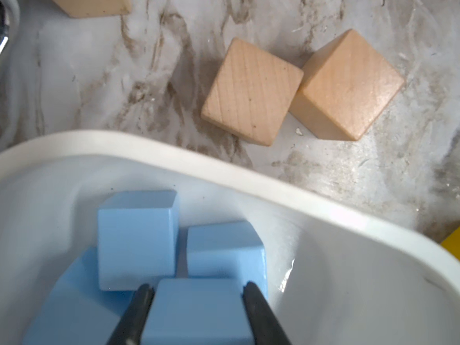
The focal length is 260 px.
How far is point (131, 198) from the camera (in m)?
0.111
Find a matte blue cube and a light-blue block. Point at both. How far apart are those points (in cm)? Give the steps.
Matte blue cube: at (223, 248), depth: about 10.1 cm
Light-blue block: at (137, 217), depth: about 9.8 cm
Difference across the image: about 3.4 cm
Depth difference = 10.1 - 9.8 = 0.3 cm
Straight-line distance = sqrt(difference across the image^2 + depth difference^2) = sqrt(3.4^2 + 0.3^2) = 3.4 cm
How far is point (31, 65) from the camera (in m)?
0.125
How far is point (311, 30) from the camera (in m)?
0.127
